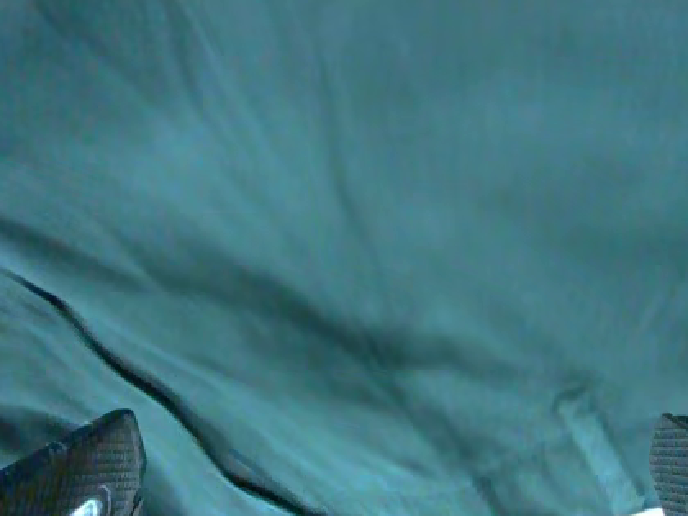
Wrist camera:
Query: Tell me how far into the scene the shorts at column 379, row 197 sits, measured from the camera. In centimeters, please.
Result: Approximately 16.2 centimeters.
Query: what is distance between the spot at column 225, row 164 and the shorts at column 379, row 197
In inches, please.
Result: That's roughly 1.9 inches.
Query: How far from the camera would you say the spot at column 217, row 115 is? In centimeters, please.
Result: Roughly 16.5 centimeters from the viewpoint.
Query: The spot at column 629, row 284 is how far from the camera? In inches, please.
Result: That's 6.1 inches.
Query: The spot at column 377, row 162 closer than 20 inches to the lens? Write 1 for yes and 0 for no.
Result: 1
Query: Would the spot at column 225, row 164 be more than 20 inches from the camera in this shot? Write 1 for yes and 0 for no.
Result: 0
